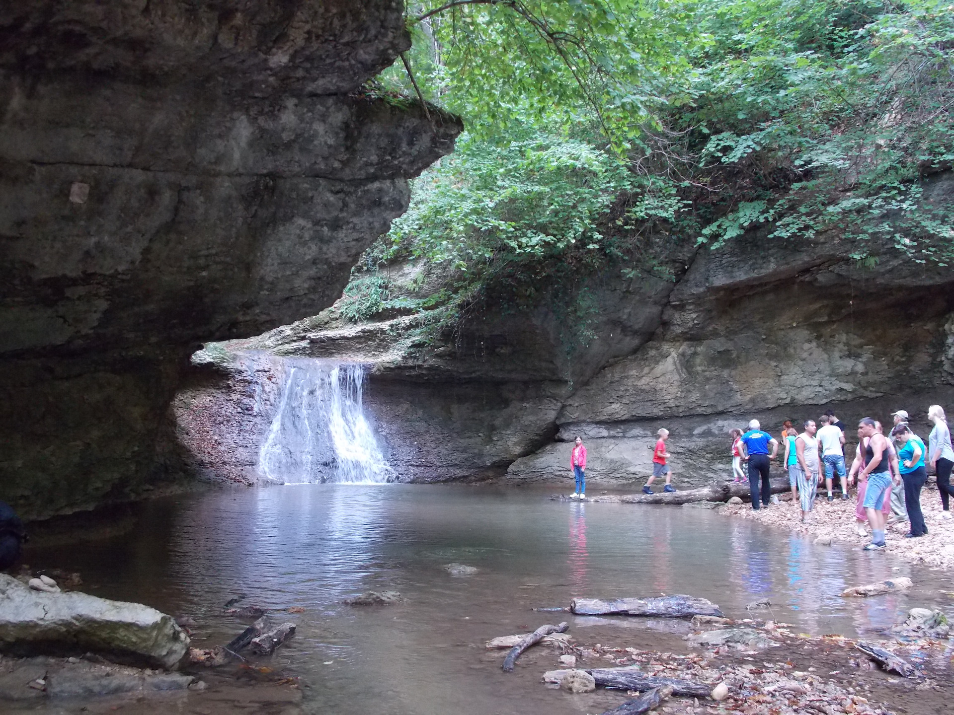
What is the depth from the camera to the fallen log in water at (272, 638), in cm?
459.2
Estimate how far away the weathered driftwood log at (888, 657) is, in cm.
416.4
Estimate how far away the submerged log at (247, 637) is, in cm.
460.9
